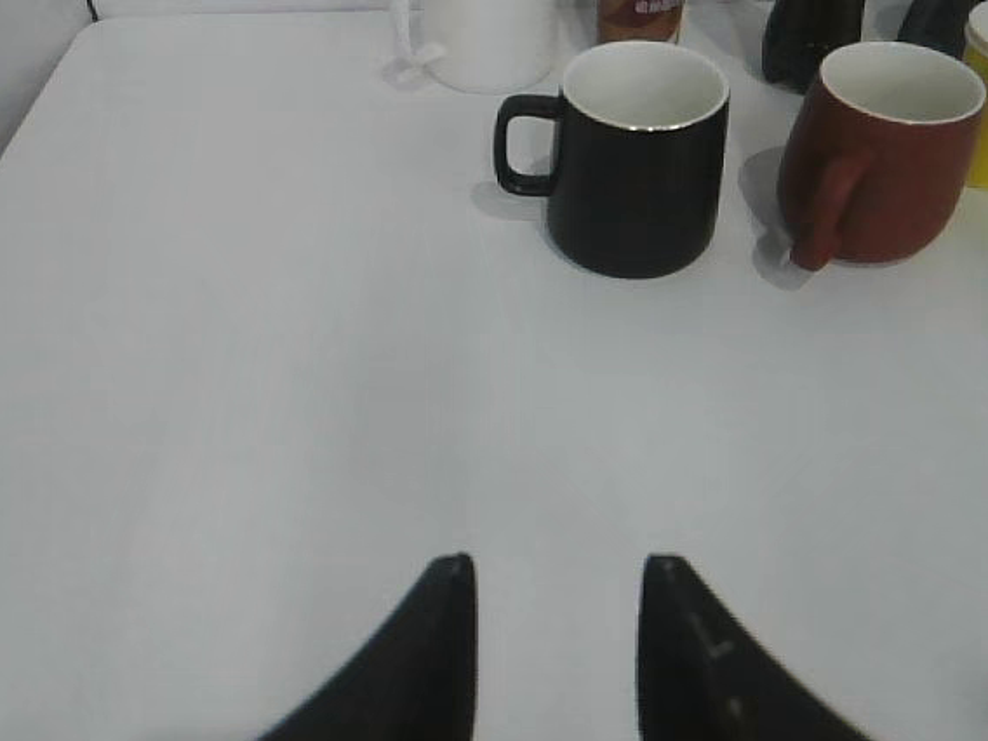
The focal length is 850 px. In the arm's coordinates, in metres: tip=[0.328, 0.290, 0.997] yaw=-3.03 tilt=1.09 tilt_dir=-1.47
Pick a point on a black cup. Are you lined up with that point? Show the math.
Black cup: at (632, 157)
Going straight down, the gripper lands: below the picture
Error right in the picture ≈ 0.041 m
Error up in the picture ≈ 0.281 m
Picture right, in the arm's axes = (cos(yaw), sin(yaw)) = (cos(-3.03), sin(-3.03)) = (-0.994, -0.111)
Picture up, in the arm's axes = (-sin(yaw), cos(yaw)) = (0.111, -0.994)
Move = error right · picture right + error up · picture up = 0.041 · (-0.994, -0.111) + 0.281 · (0.111, -0.994) = (-0.010, -0.284) m
Target = tip + move = (0.328, 0.290) + (-0.010, -0.284) = (0.318, 0.006) m
Length of the move = √((-0.010)² + (-0.284)²) = 0.284 m
Lined up (within 0.02 m)? 0.284 ≥ 0.02, so no
